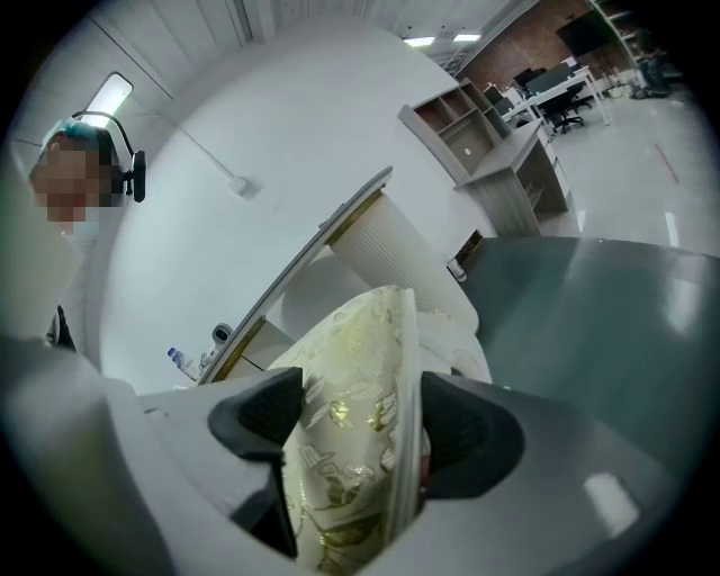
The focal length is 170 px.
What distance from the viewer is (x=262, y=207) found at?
78.5cm

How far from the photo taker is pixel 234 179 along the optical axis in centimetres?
71.9

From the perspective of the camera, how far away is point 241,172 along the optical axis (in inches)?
27.45

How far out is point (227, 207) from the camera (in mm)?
820

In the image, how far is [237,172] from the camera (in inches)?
27.51

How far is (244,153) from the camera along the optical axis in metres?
0.634
